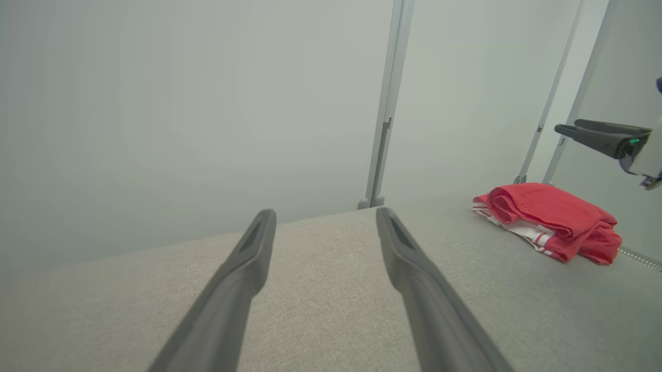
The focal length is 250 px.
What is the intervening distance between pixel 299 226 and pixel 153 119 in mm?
395

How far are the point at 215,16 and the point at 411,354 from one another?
2.121 feet

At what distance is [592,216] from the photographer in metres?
0.395

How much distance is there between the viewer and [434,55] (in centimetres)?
77.1

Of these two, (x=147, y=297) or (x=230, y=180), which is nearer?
(x=147, y=297)

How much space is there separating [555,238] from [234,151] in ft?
2.160

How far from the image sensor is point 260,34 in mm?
542

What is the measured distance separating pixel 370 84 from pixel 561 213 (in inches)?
21.25

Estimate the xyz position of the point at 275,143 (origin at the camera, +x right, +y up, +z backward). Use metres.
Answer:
(-0.147, 0.143, -0.658)

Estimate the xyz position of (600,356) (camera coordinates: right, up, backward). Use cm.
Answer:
(25.5, -15.1, -22.3)

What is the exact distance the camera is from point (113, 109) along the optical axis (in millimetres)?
477

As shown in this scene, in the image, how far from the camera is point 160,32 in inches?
18.19

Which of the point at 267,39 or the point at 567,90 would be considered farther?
the point at 567,90

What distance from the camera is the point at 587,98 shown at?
41.41 inches

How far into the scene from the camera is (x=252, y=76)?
1.868 feet

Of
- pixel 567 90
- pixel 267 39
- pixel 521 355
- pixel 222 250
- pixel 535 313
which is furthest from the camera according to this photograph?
pixel 567 90

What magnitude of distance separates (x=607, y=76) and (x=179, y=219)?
1.657m

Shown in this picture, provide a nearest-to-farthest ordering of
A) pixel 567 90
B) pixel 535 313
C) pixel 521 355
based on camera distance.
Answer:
pixel 521 355 → pixel 535 313 → pixel 567 90

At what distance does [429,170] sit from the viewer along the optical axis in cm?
97.2

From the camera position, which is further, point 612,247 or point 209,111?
point 209,111

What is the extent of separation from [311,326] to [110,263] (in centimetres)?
26.8

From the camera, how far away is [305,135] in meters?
0.688

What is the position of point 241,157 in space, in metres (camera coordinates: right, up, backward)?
(-0.227, 0.103, -0.632)
